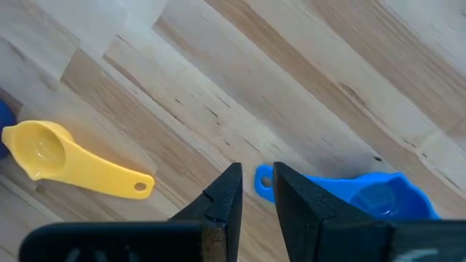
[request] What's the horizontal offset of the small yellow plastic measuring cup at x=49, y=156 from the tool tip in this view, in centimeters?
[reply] 19.0 cm to the left.
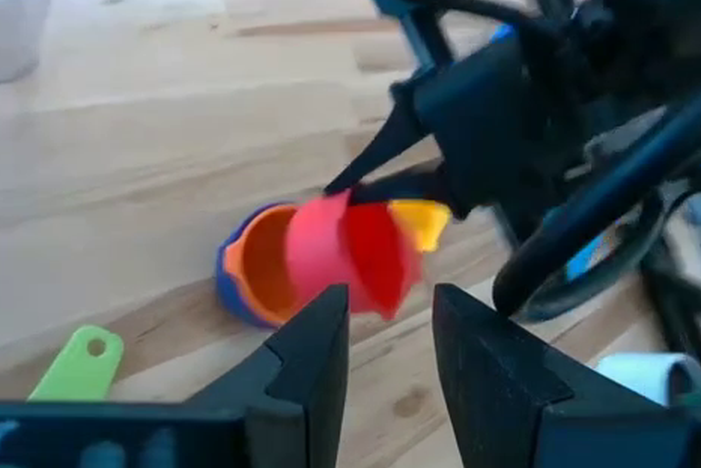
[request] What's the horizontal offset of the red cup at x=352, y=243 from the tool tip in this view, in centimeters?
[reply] 1.1 cm to the left.
